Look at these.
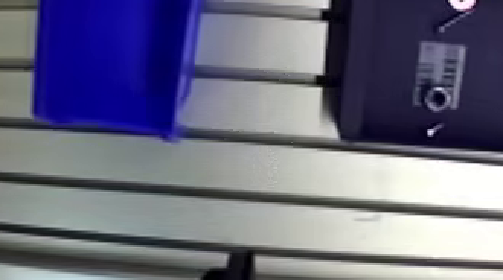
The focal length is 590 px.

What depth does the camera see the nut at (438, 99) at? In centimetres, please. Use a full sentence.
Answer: The distance from the camera to the nut at (438, 99) comes out to 42.8 cm.
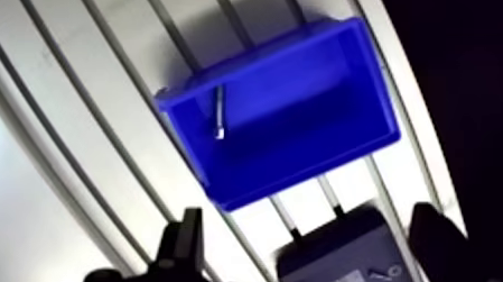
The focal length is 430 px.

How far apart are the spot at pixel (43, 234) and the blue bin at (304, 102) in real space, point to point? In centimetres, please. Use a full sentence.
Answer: The segment joining the spot at pixel (43, 234) and the blue bin at (304, 102) has a length of 29.5 cm.
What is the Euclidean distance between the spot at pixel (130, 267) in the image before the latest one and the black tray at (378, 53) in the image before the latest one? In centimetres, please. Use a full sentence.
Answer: The 3D distance between the spot at pixel (130, 267) in the image before the latest one and the black tray at (378, 53) in the image before the latest one comes to 27.5 cm.
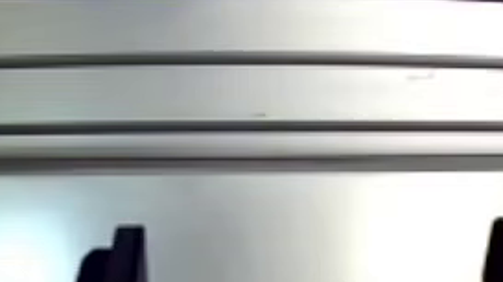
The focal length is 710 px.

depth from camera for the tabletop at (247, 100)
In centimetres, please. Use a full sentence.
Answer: The range from the camera to the tabletop at (247, 100) is 48.6 cm.
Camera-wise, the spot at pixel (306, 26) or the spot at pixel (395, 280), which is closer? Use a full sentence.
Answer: Of the spot at pixel (306, 26) and the spot at pixel (395, 280), the lower depth value goes to the spot at pixel (306, 26).
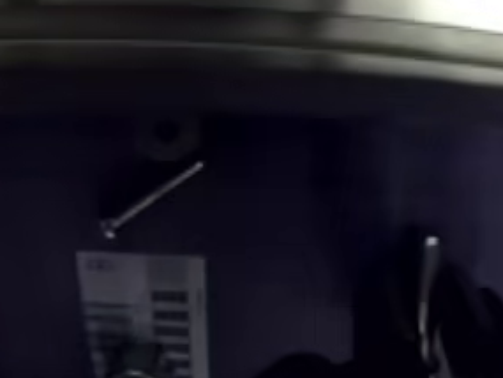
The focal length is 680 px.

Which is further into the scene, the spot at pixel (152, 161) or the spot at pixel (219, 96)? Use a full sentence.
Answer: Given the spot at pixel (152, 161) and the spot at pixel (219, 96), the farther one from the lens is the spot at pixel (152, 161).
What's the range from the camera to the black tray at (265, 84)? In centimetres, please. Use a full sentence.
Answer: In camera coordinates, the black tray at (265, 84) has a depth of 14.9 cm.
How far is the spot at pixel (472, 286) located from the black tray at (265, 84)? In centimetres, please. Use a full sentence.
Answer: Measured in 3D, the distance from the spot at pixel (472, 286) to the black tray at (265, 84) is 7.1 cm.
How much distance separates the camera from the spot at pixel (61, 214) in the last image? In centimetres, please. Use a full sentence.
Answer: The estimated depth of the spot at pixel (61, 214) in the last image from the camera is 17.5 cm.
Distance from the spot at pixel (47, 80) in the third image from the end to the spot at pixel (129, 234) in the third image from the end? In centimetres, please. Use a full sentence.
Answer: The estimated distance from the spot at pixel (47, 80) in the third image from the end to the spot at pixel (129, 234) in the third image from the end is 17.8 cm.
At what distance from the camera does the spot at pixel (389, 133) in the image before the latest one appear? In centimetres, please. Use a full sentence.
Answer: The distance from the camera to the spot at pixel (389, 133) in the image before the latest one is 51.0 cm.
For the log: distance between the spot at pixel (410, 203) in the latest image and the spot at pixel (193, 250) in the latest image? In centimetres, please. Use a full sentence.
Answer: From the spot at pixel (410, 203) in the latest image to the spot at pixel (193, 250) in the latest image it is 5.7 cm.
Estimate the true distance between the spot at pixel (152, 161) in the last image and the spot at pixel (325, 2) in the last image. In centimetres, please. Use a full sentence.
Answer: The direct distance between the spot at pixel (152, 161) in the last image and the spot at pixel (325, 2) in the last image works out to 5.7 cm.
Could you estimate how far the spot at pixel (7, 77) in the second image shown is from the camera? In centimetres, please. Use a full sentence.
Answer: The spot at pixel (7, 77) in the second image shown has a depth from the camera of 35.7 cm.
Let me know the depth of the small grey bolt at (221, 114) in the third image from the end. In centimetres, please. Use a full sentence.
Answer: The small grey bolt at (221, 114) in the third image from the end appears at a camera distance of 37.4 cm.
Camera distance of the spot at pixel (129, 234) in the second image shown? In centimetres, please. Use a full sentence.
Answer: The z-distance from the camera to the spot at pixel (129, 234) in the second image shown is 42.9 cm.
